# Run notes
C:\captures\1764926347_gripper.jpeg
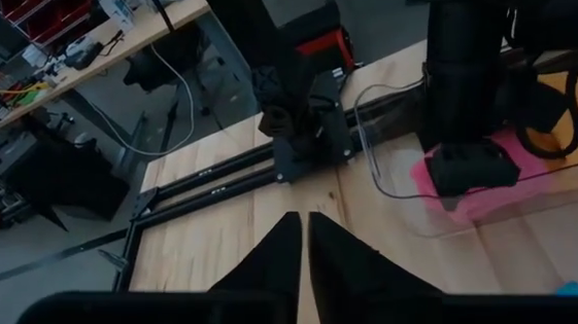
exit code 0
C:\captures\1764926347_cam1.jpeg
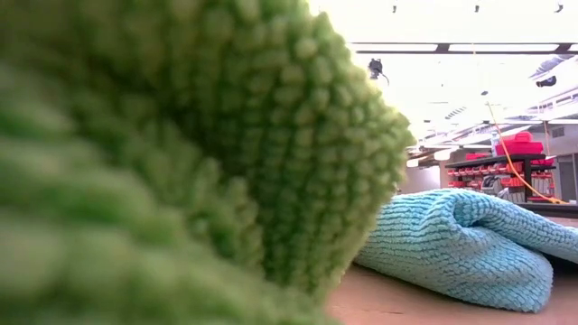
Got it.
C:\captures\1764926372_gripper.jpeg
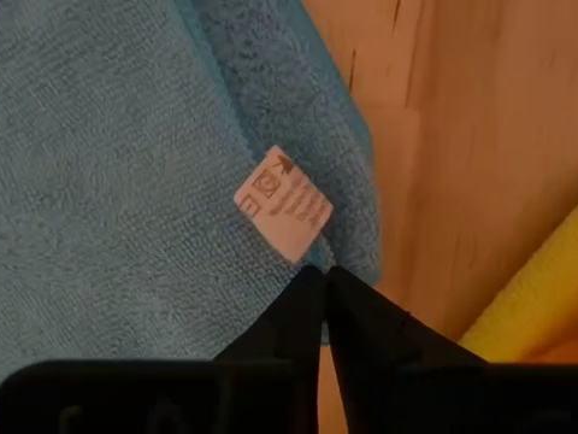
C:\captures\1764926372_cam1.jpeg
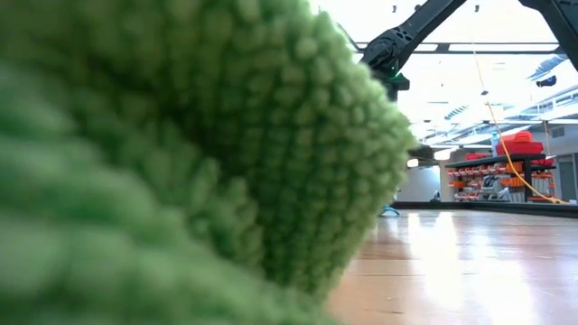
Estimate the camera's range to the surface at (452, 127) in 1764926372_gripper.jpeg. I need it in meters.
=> About 0.111 metres.
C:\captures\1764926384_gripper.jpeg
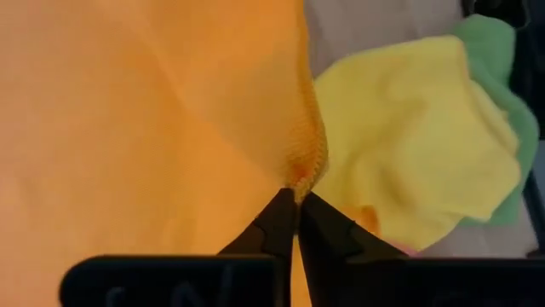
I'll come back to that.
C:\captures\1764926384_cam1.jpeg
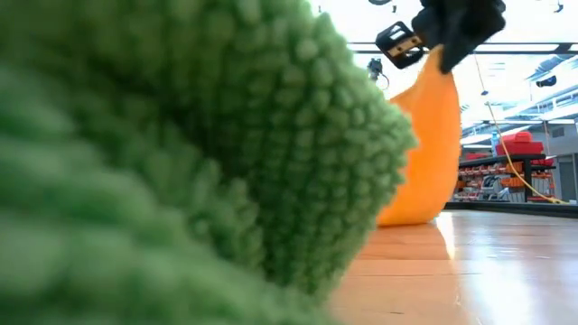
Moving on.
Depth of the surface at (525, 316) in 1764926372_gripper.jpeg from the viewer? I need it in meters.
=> 0.107 metres or so.
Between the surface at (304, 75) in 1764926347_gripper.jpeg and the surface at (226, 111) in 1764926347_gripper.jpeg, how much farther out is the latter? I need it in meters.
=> 1.856 metres farther.
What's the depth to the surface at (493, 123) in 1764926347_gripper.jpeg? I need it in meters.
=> Depth: 0.310 metres.
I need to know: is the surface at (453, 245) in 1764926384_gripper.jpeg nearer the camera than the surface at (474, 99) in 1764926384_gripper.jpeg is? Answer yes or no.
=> no
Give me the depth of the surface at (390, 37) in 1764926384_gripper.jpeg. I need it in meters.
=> I'd say 0.271 metres.
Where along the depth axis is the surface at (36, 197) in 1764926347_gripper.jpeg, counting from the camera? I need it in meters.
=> The surface at (36, 197) in 1764926347_gripper.jpeg sits about 1.829 metres away.
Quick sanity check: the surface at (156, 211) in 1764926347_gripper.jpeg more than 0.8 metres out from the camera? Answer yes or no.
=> no
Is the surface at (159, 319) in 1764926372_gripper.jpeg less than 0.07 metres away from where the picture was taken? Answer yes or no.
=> no
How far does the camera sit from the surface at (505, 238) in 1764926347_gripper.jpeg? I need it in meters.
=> The surface at (505, 238) in 1764926347_gripper.jpeg sits about 0.345 metres away.
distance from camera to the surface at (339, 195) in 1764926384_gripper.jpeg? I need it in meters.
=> I'd say 0.241 metres.
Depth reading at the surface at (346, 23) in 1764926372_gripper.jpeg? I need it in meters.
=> Maybe 0.106 metres.
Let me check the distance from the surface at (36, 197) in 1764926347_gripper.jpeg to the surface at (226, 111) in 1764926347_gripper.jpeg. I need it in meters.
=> Roughly 1.224 metres.
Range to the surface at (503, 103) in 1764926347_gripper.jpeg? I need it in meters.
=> 0.308 metres.
